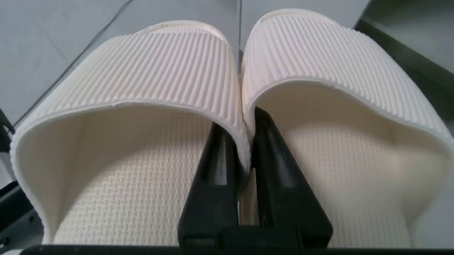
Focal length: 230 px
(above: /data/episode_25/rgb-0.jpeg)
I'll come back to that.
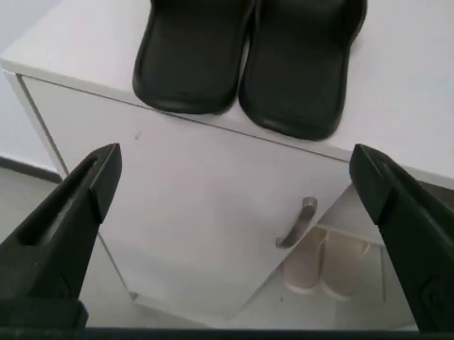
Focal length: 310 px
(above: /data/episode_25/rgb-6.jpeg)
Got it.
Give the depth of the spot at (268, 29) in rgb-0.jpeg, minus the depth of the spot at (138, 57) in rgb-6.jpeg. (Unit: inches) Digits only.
-2.7
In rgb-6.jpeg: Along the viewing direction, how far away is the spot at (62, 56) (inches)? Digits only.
9.1
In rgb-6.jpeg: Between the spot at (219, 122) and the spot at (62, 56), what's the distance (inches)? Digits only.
5.2
